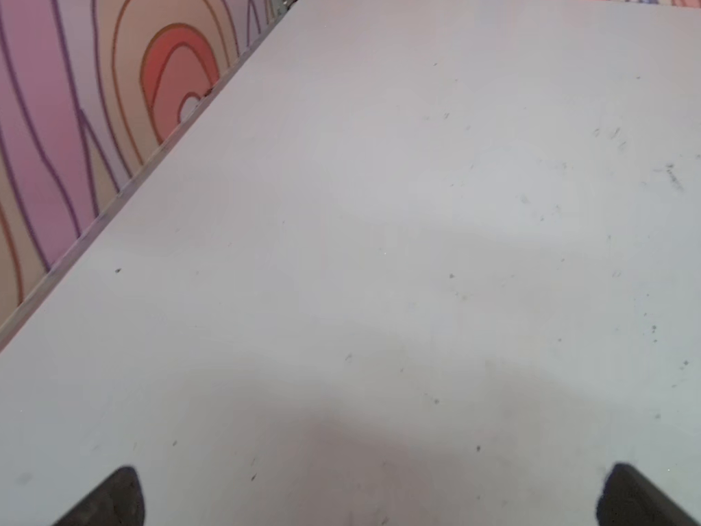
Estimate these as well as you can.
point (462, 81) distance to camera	325 mm
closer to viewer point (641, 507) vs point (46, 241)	point (641, 507)
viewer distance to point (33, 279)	313 mm
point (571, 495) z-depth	170 mm
